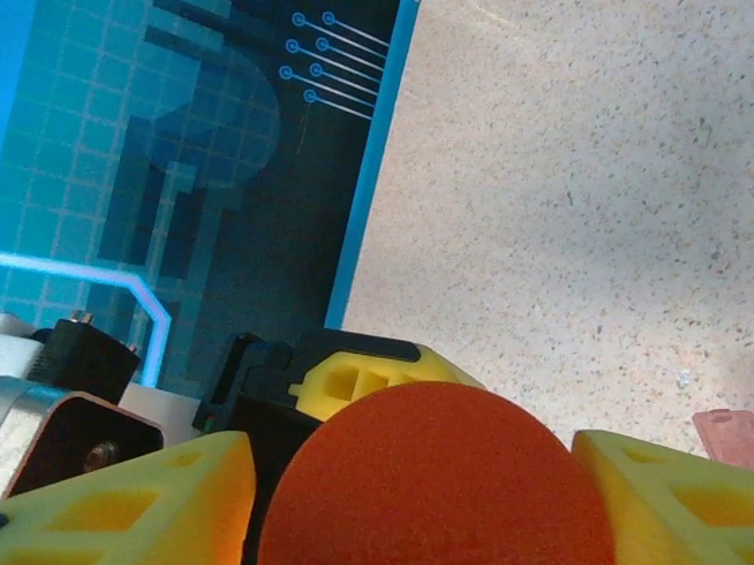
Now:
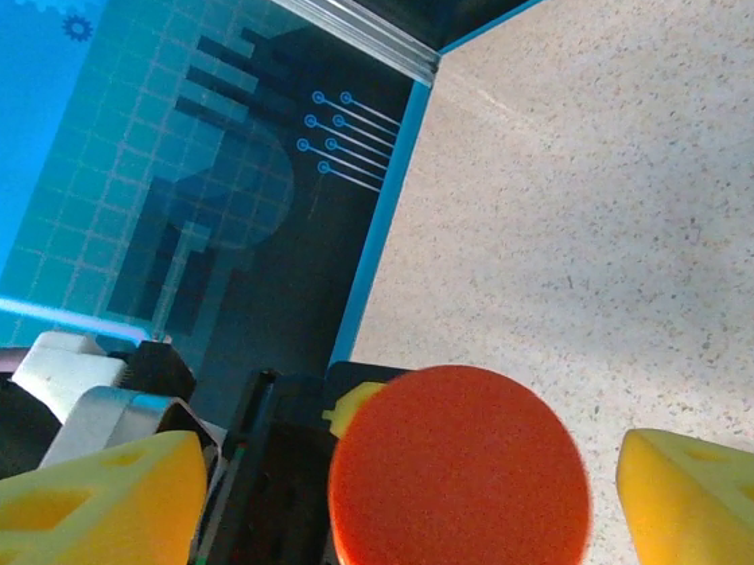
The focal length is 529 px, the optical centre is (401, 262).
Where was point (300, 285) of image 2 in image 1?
[295, 222]
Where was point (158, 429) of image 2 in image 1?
moved
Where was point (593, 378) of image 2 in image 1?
[595, 297]
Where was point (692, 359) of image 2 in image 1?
[700, 271]
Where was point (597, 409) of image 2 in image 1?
[599, 329]
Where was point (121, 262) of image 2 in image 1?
[107, 208]
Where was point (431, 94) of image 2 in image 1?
[419, 9]
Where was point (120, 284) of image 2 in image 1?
[108, 230]
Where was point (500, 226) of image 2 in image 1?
[495, 145]
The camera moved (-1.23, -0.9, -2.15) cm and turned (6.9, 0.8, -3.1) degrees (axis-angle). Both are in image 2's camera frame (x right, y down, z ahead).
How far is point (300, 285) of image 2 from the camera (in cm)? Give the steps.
In image 1: (295, 222)
Lens distortion: small
Corrected for the turn = (295, 222) rotated by (-6.9, -0.8, 3.1) degrees = (288, 280)
Disparity in x = 288 − 300 = -12 px
Pixels from centre = 288 − 401 = -113 px
Depth = (focal length × move right − pixels from centre × move ahead) ÷ disparity = (529 × (-1.23) − (-113) × (-2.15)) ÷ (-12) = (-650.67 − 242.95) ÷ (-12) = -893.62 ÷ (-12) = 74.5 cm
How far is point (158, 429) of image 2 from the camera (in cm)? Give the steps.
In image 1: it moved, so can't triangulate
Estimated depth ≈ 12.0 cm
